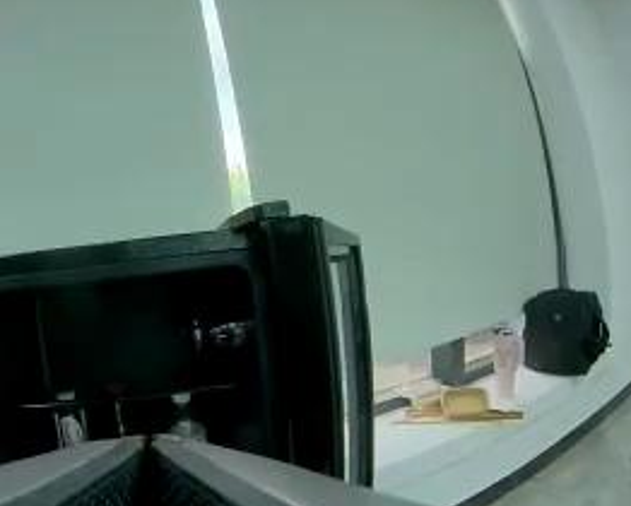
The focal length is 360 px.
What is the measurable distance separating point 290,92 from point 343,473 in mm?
1176

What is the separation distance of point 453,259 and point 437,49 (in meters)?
0.923

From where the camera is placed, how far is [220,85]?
110.6 cm

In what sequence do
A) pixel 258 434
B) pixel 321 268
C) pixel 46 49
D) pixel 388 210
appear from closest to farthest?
pixel 321 268 → pixel 258 434 → pixel 46 49 → pixel 388 210

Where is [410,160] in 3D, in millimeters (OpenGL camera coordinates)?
(374, 347, -1475)

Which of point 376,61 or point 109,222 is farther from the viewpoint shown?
point 376,61

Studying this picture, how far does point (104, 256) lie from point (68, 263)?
1.34 inches

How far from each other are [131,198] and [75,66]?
1.563ft

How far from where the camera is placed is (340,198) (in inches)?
50.82

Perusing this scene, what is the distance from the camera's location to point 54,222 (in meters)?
0.833

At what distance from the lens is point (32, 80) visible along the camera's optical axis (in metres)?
0.804

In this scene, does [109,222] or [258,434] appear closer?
[258,434]

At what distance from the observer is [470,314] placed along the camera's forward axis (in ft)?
5.292

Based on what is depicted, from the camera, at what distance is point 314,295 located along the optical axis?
309mm

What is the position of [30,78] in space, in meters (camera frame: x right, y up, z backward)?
(-0.811, 0.560, -0.800)

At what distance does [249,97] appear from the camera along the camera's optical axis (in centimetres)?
114.8

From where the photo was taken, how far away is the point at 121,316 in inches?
21.88

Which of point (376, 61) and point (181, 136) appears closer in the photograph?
point (181, 136)

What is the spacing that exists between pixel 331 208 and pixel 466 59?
3.773 ft

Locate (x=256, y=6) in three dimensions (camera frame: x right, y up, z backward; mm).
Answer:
(-146, 896, -1197)

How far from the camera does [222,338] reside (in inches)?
14.41

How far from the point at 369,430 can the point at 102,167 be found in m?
0.940

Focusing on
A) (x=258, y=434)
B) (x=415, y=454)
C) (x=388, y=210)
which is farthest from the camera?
(x=388, y=210)
